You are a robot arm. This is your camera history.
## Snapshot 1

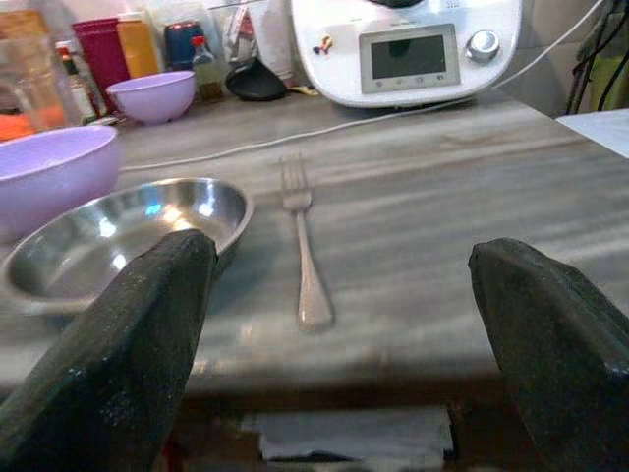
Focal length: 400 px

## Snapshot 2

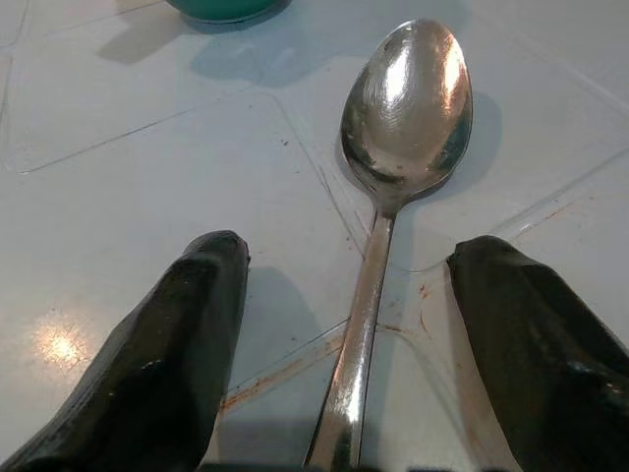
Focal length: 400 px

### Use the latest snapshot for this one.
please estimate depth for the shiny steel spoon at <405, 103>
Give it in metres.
0.117 m

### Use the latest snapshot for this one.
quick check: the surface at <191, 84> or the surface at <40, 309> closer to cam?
the surface at <40, 309>

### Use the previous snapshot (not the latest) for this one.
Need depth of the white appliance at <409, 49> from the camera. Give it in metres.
0.479 m

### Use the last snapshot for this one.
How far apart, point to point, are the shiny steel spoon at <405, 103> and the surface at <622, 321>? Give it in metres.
0.080 m

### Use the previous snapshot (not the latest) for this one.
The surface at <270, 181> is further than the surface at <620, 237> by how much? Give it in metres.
0.131 m

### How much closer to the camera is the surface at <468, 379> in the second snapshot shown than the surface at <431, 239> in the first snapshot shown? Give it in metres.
0.154 m

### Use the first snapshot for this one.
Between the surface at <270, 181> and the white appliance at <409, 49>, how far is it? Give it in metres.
0.264 m

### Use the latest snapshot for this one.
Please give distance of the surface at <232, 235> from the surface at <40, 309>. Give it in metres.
0.061 m

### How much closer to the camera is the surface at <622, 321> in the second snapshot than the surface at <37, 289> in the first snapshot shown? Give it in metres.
0.138 m

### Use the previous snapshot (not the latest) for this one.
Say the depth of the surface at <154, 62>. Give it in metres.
0.699 m

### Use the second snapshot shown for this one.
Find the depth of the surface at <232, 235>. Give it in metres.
0.097 m

